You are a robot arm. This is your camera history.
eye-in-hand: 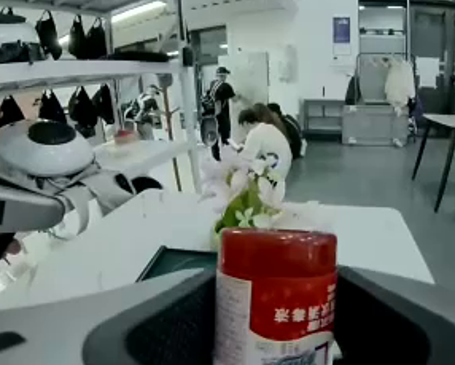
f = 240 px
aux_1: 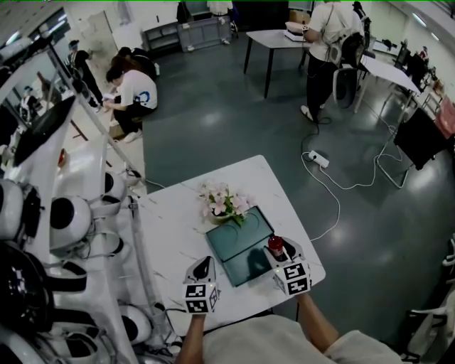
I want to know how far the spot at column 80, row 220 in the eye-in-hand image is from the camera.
It's roughly 2.5 ft from the lens.
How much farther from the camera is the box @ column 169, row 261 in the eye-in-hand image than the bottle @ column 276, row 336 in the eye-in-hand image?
The box @ column 169, row 261 in the eye-in-hand image is 0.8 ft farther back.
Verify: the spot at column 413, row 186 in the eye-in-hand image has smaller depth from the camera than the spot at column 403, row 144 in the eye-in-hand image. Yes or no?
Yes.
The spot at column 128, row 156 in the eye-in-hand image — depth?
3.9 ft, roughly.
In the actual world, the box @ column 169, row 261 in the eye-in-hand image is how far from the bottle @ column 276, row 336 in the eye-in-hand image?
0.9 ft
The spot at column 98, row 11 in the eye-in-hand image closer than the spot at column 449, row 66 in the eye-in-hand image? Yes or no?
Yes.
